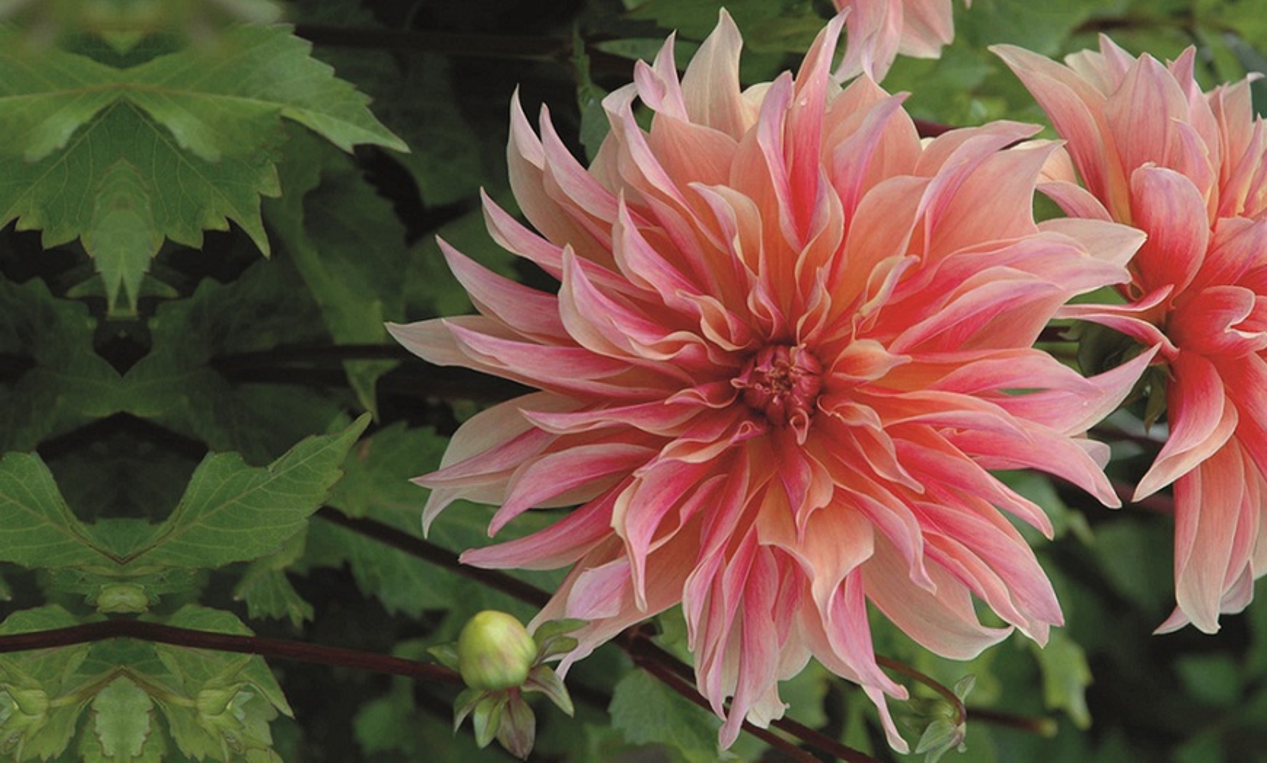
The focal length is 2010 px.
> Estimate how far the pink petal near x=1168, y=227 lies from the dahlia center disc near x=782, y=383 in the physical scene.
I'd say 8.7 cm.
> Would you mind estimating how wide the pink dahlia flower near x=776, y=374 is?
About 14.4 cm across.
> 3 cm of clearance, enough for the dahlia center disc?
yes
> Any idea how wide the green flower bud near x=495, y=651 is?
1.6 cm wide.
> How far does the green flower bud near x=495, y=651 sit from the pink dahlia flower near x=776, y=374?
~8.2 cm
